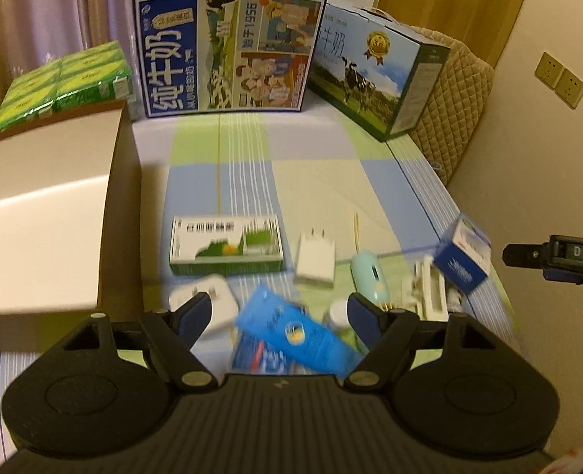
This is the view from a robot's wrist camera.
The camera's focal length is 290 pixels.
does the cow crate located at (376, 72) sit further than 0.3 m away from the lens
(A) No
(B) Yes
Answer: B
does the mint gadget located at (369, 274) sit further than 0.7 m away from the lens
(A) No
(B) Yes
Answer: A
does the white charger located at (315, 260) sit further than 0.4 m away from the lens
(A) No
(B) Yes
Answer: A
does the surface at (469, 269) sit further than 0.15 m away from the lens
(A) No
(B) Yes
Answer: B
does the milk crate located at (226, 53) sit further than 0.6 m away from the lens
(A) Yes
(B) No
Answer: B
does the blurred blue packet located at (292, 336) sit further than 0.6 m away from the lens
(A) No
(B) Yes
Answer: A
